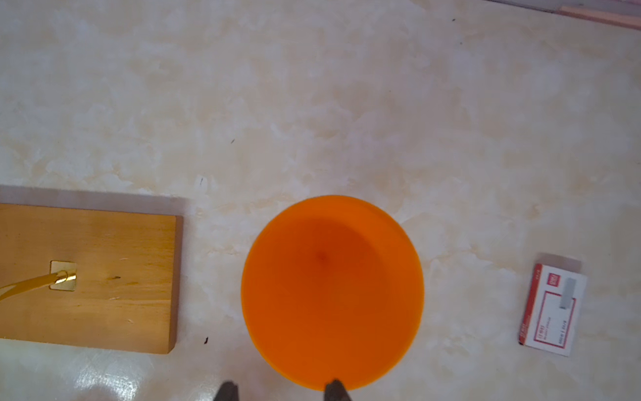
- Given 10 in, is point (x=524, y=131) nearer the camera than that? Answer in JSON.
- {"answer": false}
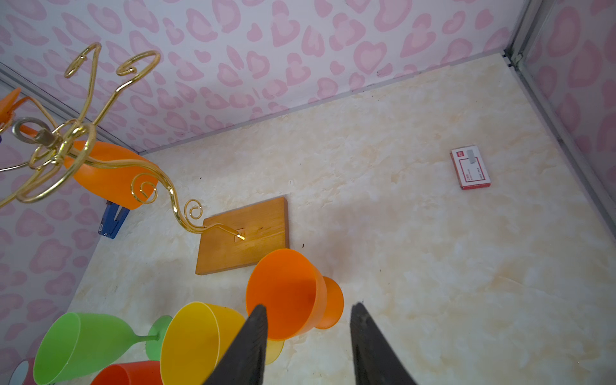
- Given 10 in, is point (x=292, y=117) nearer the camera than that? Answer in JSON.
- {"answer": false}
